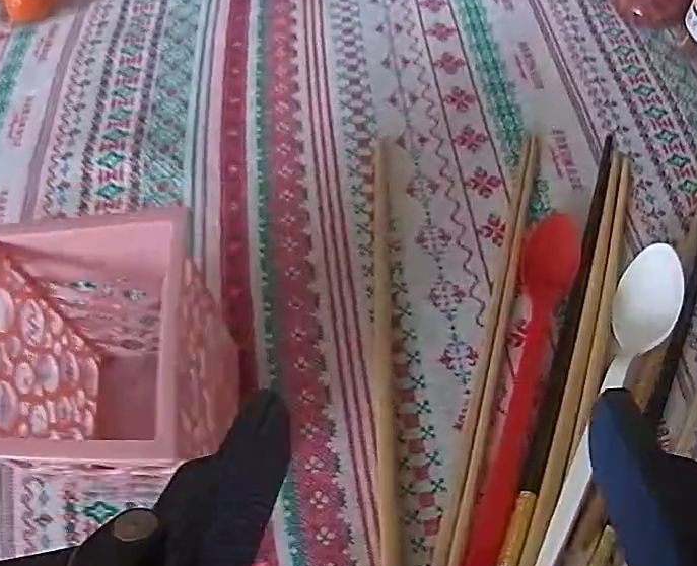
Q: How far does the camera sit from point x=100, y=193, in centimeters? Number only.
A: 31.6
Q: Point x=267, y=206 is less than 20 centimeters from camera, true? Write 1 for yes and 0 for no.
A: 0
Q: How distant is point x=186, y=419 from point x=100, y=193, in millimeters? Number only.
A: 193
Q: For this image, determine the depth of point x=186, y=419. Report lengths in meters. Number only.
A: 0.166
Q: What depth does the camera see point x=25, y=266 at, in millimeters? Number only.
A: 203
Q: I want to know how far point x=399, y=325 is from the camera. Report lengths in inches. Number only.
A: 10.8
